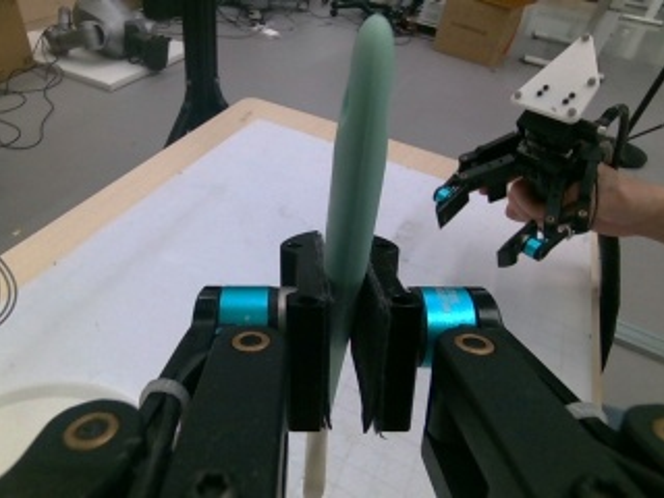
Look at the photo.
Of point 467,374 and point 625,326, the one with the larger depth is point 625,326.
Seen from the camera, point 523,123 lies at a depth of thirty-seven centimetres.
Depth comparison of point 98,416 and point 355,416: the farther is point 355,416.
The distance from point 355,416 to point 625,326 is one hundred thirty-five centimetres.
